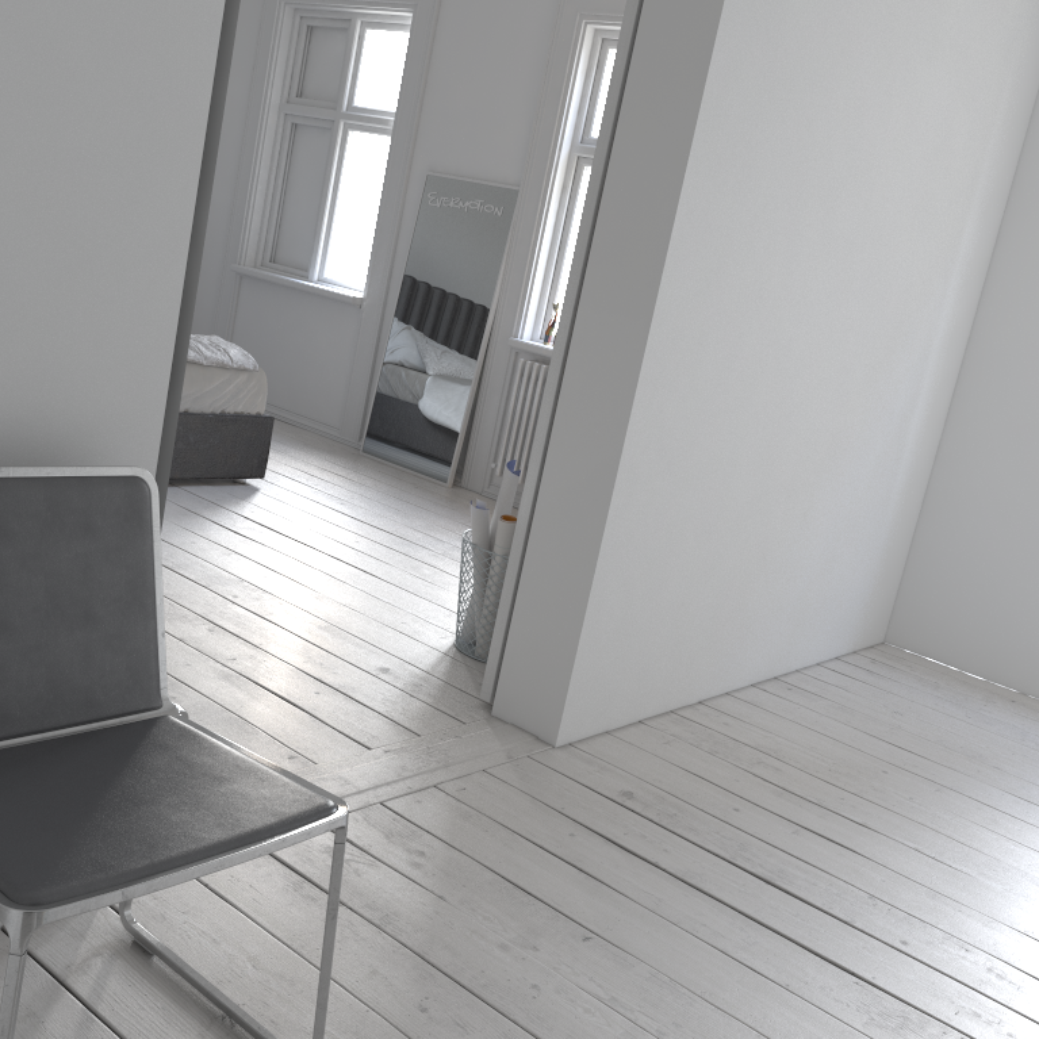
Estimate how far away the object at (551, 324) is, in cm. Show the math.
Edges: (559, 302), (545, 344)
Actual span ≈ 22.0 cm
Apparent span = √((559 − 545)² + (344 − 302)²) = 44 px
Focal length ≈ 1200 px
Distance from the camera = focal length × actual span / apparent span = 1200 × 22.0 / 44 = 600.0 cm
